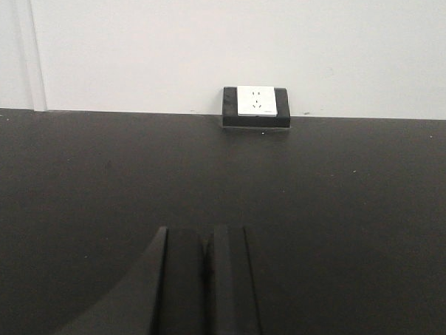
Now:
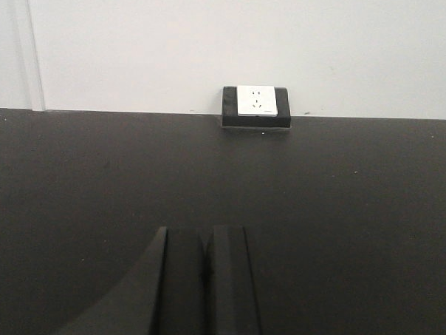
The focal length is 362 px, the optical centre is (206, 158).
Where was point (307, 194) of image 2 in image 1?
[306, 193]
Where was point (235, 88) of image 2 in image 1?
[235, 88]
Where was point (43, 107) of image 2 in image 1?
[45, 107]
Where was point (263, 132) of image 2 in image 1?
[263, 132]
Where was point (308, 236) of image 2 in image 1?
[307, 234]
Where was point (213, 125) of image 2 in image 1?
[213, 125]
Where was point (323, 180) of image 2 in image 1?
[323, 179]
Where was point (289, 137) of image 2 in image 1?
[289, 137]
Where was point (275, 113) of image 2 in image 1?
[274, 113]
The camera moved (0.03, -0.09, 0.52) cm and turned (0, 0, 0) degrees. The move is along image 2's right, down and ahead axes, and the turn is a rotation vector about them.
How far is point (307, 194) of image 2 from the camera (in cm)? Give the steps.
Match in image 1: (306, 193)
Lens distortion: small
Without the rotation = (306, 193) rotated by (0, 0, 0) degrees = (306, 193)
Shift in x = 306 − 307 = -1 px, too small to triangulate
Depth ≈ 51.5 cm
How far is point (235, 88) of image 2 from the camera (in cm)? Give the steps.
Match in image 1: (235, 88)
Lens distortion: small
Without the rotation = (235, 88) rotated by (0, 0, 0) degrees = (235, 88)
Shift in x = 235 − 235 = 0 px, too small to triangulate
Depth ≈ 80.6 cm
